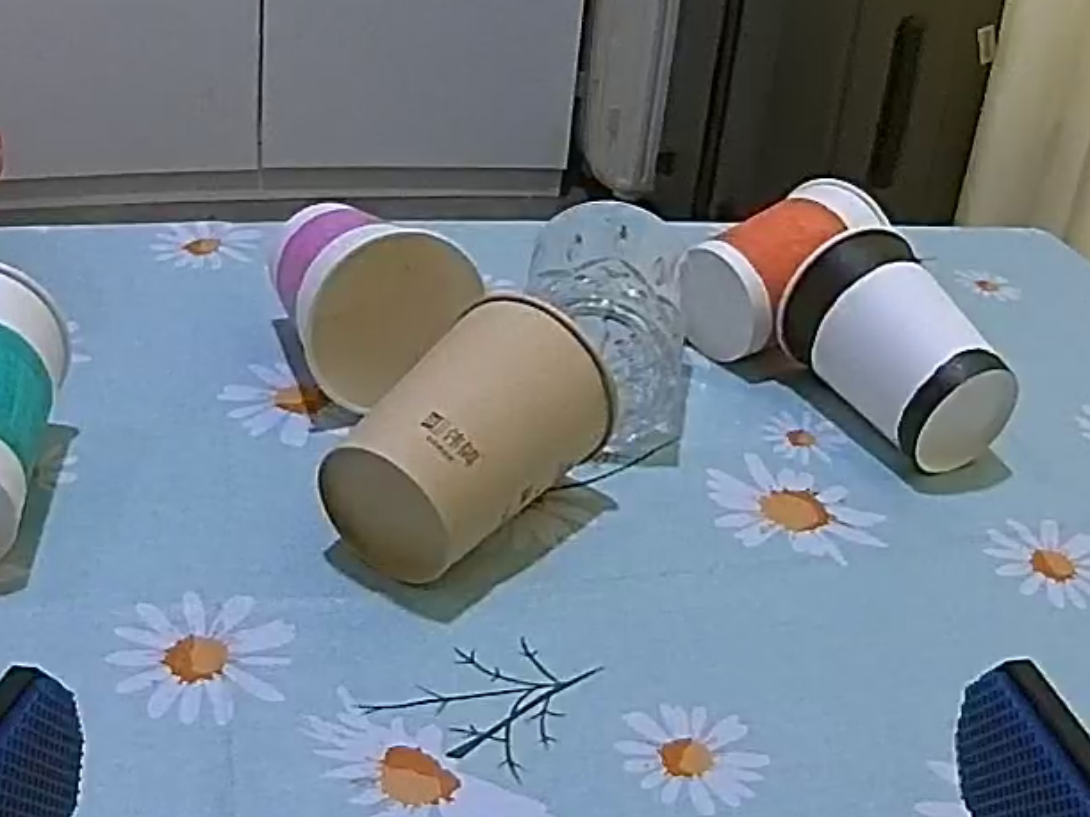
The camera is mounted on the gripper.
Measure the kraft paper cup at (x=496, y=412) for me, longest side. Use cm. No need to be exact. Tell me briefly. The estimate for the length of the kraft paper cup at (x=496, y=412) is 10 centimetres.
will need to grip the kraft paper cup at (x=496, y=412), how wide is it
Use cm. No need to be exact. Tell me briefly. The breadth of the kraft paper cup at (x=496, y=412) is about 6 centimetres.
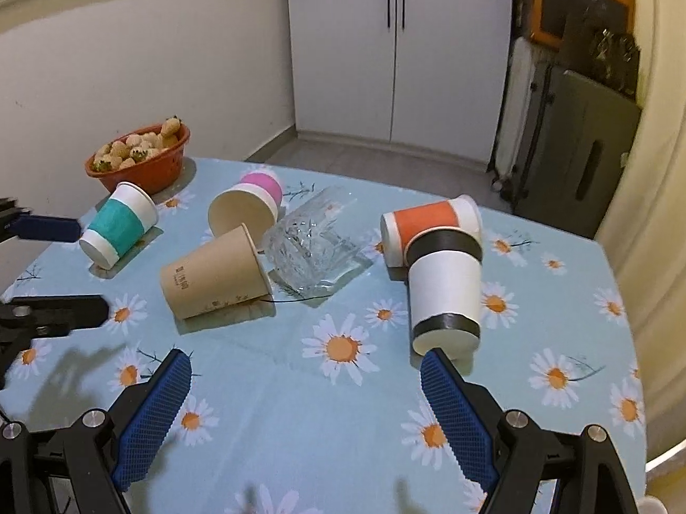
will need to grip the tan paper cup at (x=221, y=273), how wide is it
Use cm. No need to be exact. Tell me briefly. The breadth of the tan paper cup at (x=221, y=273) is about 6 centimetres.
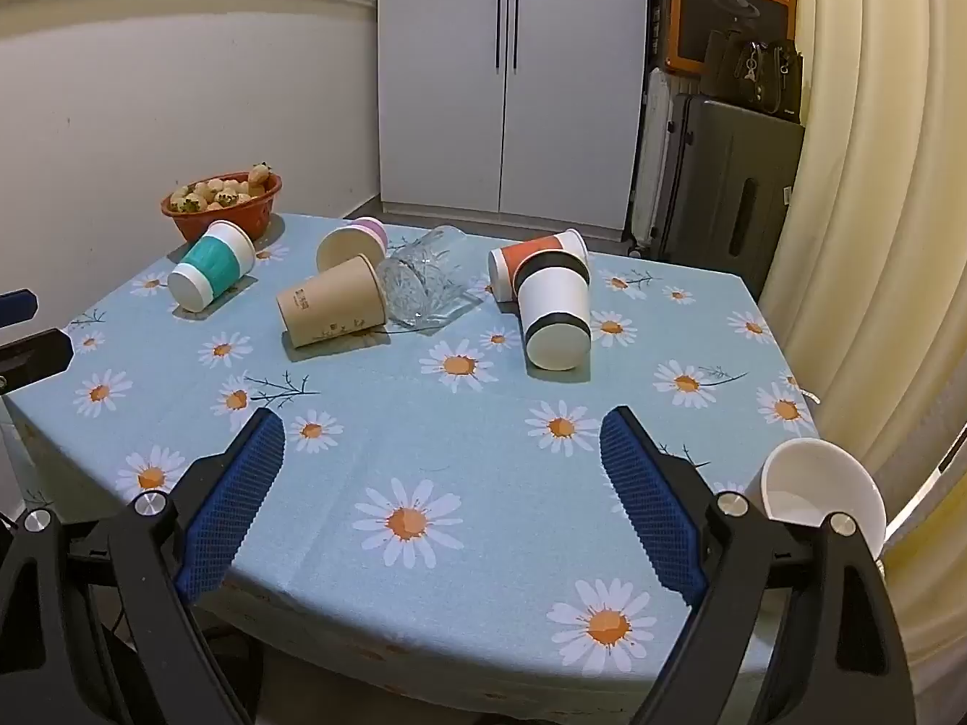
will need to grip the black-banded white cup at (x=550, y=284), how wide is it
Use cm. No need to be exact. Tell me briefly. The breadth of the black-banded white cup at (x=550, y=284) is about 6 centimetres.
